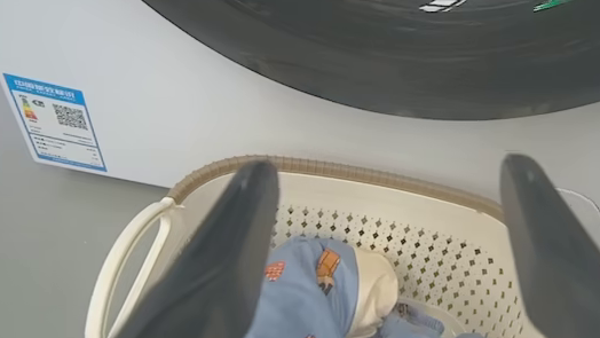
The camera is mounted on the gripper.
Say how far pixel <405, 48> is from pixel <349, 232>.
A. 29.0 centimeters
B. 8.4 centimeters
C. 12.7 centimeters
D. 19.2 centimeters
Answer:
D
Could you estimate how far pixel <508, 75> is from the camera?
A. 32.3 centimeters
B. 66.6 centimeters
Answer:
A
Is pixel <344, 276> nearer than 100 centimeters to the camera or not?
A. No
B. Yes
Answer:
B
